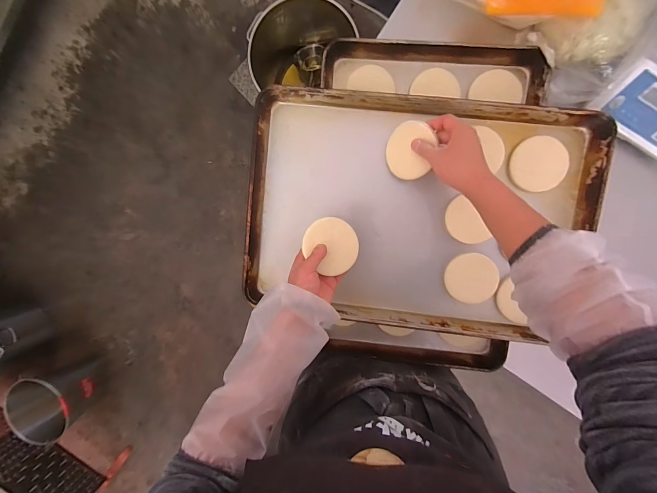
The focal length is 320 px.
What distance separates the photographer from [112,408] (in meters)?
1.755

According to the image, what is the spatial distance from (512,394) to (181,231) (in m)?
1.818

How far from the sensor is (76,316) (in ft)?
5.799

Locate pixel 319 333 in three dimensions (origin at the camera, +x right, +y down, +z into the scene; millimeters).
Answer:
(-13, 129, 472)

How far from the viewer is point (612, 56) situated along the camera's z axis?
540 millimetres

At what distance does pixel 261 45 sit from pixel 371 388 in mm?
1143

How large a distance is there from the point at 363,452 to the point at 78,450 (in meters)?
2.148

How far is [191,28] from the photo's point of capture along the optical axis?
1.414 metres

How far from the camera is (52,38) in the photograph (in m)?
1.499

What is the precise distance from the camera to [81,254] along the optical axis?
1613 mm

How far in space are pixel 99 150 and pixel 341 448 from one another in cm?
184.0

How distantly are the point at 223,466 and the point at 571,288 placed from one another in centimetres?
45.5

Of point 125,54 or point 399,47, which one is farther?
point 125,54

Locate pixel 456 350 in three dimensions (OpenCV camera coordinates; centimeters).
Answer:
(26.3, 21.3, 65.7)

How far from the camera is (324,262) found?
53.3cm

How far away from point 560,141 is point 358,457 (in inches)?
24.11

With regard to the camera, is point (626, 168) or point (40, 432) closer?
point (626, 168)

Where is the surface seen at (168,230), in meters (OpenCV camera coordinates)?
(-0.795, -0.081, 1.588)

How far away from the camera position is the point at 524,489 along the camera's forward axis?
4.888 feet

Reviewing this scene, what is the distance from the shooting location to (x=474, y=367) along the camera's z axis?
25.12 inches

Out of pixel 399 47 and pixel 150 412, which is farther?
pixel 150 412
